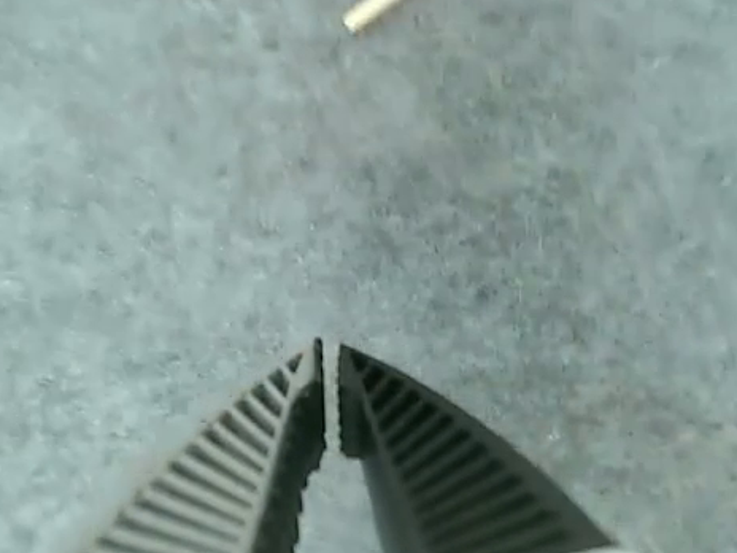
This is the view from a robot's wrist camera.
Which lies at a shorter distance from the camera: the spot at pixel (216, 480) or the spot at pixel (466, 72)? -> The spot at pixel (216, 480).
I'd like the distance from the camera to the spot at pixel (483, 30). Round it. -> About 22 cm.
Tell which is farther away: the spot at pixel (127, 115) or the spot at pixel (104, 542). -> The spot at pixel (127, 115).
